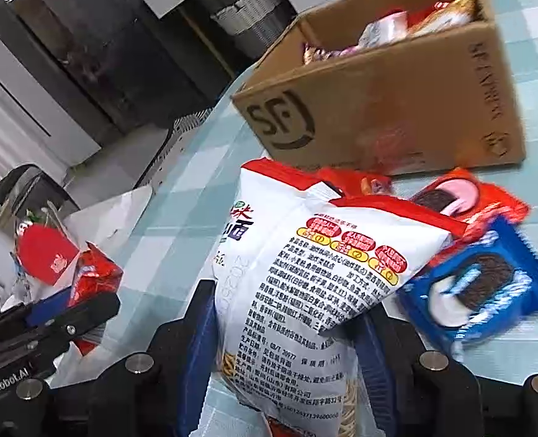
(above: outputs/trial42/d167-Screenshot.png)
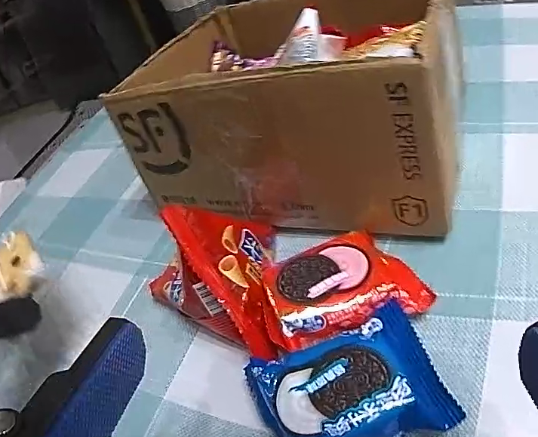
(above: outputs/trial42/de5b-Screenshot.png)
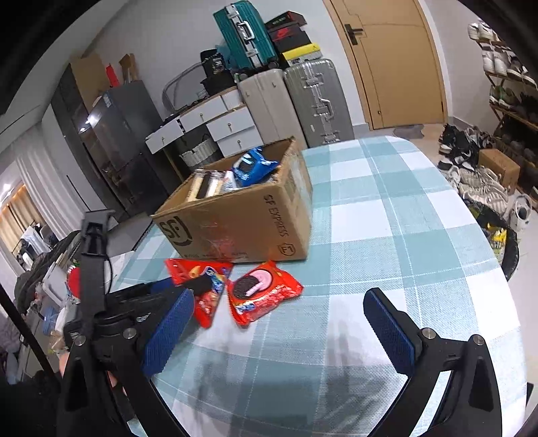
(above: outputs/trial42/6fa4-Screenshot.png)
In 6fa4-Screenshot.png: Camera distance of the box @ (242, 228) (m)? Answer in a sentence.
It's about 0.237 metres away.
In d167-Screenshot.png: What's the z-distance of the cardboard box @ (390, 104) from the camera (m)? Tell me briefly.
0.234 metres from the camera.
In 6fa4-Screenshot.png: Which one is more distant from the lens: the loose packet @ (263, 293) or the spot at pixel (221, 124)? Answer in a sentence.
The spot at pixel (221, 124), it's more distant.
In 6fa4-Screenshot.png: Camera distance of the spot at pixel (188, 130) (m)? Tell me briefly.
1.435 metres or so.
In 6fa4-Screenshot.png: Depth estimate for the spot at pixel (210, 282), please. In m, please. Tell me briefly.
Approximately 0.221 metres.
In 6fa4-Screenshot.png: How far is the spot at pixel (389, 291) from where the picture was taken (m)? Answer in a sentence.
That's 0.184 metres.
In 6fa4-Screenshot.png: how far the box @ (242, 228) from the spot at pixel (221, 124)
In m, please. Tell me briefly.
Estimated: 1.476 metres.
